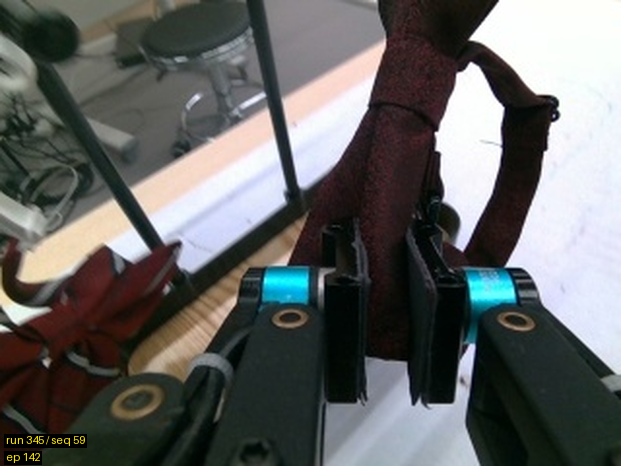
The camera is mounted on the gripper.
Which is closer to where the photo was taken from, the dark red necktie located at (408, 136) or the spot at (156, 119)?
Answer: The dark red necktie located at (408, 136) is closer.
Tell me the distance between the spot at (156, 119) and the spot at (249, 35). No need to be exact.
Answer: Just about 71 cm.
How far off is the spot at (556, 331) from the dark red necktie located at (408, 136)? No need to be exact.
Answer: Looks like 4 cm.
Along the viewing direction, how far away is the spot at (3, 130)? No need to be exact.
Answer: Somewhere near 165 cm.
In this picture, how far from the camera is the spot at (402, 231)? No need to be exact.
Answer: Around 9 cm.
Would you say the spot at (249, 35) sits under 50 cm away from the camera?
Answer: nope
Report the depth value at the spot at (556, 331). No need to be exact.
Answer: It's about 6 cm away.
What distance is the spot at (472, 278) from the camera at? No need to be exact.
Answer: The depth is 8 cm.
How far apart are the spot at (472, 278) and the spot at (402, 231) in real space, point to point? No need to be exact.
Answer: I get 2 cm.
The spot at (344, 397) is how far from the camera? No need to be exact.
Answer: Close to 8 cm.
